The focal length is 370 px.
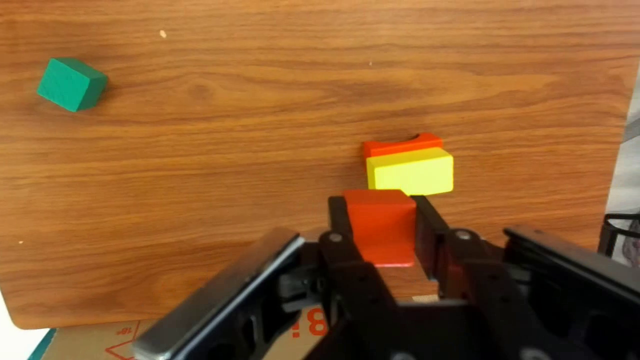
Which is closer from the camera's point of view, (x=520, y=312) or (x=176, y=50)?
(x=520, y=312)

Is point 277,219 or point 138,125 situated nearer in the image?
point 138,125

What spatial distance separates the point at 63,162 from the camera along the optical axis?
314 mm

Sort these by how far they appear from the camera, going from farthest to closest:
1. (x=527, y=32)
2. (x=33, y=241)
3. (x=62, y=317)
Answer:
1. (x=62, y=317)
2. (x=33, y=241)
3. (x=527, y=32)

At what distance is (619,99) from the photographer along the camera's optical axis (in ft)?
1.09

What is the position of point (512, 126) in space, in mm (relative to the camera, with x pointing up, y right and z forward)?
(49, 175, 334)

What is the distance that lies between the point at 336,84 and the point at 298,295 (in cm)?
22.5

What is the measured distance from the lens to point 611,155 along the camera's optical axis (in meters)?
0.35

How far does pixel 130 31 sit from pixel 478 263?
29.7cm

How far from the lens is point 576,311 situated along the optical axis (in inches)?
4.06

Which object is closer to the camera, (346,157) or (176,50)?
(176,50)

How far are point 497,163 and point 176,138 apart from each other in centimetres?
29.3

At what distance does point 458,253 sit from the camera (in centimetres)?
11.6

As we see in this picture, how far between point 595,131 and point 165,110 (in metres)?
0.39

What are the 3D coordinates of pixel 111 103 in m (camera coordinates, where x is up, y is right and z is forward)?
(0.063, -0.170, 0.300)

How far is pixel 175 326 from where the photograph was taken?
0.282ft

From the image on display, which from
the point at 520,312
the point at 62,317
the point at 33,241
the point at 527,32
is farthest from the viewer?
the point at 62,317

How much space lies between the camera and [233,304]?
0.09 metres

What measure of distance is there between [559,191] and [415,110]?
0.566 feet

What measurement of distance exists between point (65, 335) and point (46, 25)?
289 millimetres

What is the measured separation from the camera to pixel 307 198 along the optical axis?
0.34 m

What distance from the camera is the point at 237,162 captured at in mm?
326

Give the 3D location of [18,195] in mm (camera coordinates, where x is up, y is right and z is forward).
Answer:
(-13, -262, 320)
